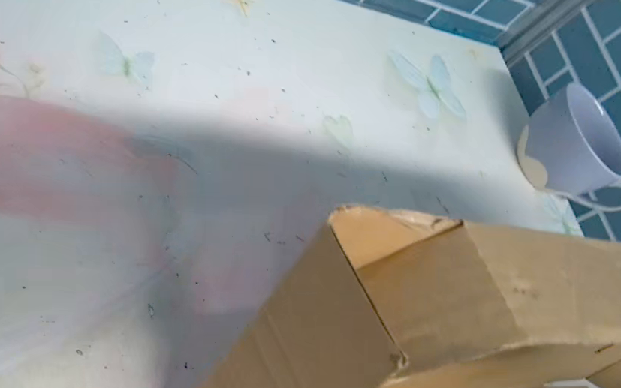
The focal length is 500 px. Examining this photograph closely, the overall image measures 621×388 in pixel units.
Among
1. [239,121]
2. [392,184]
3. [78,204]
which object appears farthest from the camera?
[392,184]

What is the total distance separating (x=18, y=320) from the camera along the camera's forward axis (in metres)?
0.234

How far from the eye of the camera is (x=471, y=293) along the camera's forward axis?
175 mm

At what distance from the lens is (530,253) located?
200mm

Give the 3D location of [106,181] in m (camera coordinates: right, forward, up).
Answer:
(-0.128, 0.303, 0.006)

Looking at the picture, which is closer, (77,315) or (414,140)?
(77,315)

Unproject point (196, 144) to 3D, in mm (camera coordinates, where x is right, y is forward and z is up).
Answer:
(-84, 362, 30)

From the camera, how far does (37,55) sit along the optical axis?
0.315m

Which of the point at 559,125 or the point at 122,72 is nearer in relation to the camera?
the point at 122,72

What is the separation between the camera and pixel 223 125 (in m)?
0.388

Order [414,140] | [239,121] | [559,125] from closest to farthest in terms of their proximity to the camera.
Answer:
[239,121] → [414,140] → [559,125]

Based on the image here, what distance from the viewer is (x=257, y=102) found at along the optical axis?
42.4 cm

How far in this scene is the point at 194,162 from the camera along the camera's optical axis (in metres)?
0.353

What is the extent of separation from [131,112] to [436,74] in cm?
40.6

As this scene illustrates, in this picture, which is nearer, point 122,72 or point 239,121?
point 122,72

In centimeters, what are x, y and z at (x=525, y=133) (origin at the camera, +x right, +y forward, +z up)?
(25.3, 66.4, 6.0)

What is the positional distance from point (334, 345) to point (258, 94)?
0.294 meters

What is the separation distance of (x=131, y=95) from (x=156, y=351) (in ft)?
0.550

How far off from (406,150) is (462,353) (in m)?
0.375

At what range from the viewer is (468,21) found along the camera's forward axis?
0.779 m

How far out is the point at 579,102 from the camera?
678 mm

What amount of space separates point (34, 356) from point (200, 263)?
11.4cm

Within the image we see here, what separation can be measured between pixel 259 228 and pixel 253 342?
17.0 centimetres
